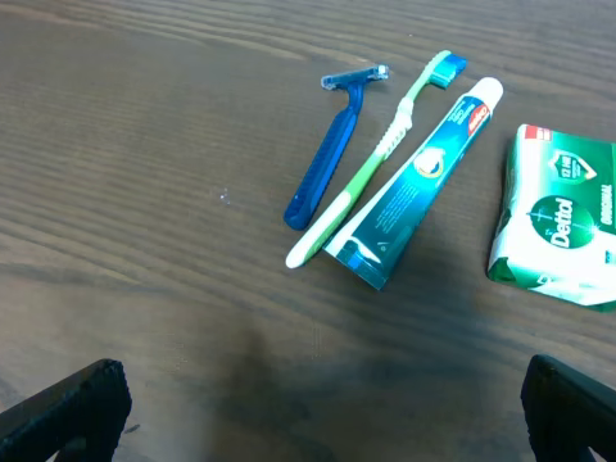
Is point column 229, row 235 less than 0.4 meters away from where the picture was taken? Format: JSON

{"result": true}

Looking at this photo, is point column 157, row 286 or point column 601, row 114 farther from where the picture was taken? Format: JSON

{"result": "point column 601, row 114"}

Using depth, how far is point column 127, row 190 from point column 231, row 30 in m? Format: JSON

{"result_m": 0.151}

